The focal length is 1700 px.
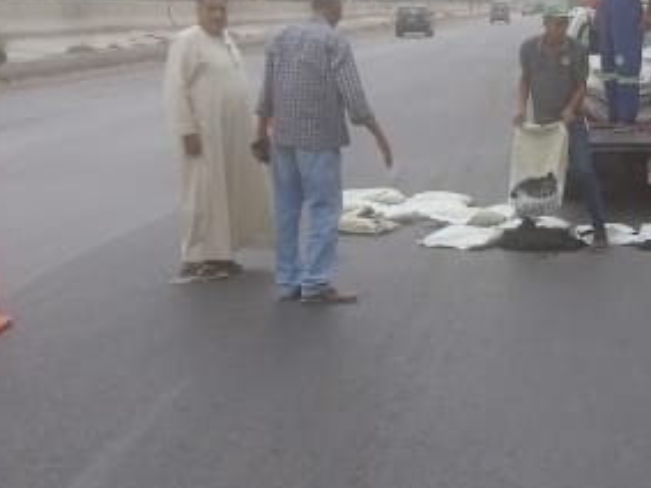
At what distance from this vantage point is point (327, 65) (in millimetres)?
9352

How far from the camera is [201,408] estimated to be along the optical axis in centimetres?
697

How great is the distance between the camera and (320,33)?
9.45 metres

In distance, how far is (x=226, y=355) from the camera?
26.1 ft

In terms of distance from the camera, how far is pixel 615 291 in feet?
31.1

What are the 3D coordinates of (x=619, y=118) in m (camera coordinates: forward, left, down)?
(12.85, -2.24, -0.96)

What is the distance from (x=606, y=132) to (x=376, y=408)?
6.36 metres

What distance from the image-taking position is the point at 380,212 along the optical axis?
12270mm

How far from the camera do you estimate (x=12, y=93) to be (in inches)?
1124

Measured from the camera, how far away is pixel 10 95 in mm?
27898

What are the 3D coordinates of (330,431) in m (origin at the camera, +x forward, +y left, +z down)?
(6.53, -0.02, 0.71)

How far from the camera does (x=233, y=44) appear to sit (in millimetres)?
10387

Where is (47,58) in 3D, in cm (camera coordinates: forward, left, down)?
(3712, 567, -388)
